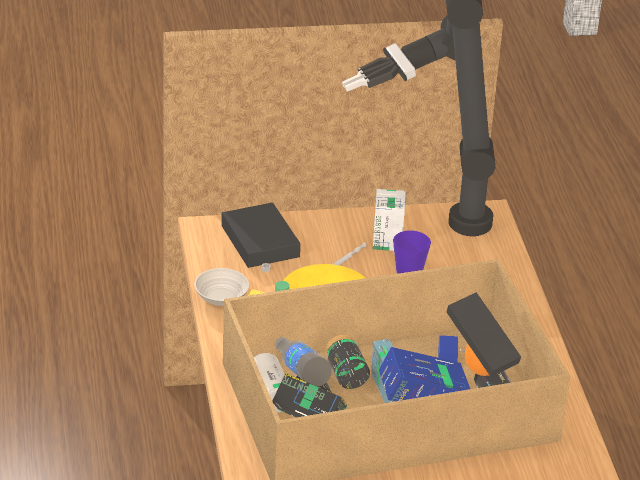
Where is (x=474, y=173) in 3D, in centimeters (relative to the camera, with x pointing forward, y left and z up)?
(461.6, -34.7, 14.9)

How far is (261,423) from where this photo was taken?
4.019 metres

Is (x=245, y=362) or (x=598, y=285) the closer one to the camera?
(x=245, y=362)

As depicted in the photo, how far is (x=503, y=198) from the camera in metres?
6.072

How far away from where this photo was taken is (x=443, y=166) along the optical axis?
503.4cm

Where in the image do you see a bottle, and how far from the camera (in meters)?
(304, 361), 4.024 meters

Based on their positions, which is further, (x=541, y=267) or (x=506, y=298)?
(x=541, y=267)

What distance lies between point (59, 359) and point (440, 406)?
1.660 metres

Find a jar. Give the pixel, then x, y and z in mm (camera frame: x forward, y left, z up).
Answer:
[347,362], at (4209, -56, -251)

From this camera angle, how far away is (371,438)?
398.5cm

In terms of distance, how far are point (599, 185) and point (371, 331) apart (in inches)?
77.56

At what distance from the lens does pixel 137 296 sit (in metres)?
5.608

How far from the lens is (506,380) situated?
418.9 cm

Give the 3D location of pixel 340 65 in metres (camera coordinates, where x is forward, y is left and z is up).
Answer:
(4.818, -0.048, 0.409)

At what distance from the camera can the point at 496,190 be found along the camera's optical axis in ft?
20.029

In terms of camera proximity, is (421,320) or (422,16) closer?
(421,320)

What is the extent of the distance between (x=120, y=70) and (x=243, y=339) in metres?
2.627

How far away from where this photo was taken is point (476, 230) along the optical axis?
184.93 inches

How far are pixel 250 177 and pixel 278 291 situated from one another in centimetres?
78.5
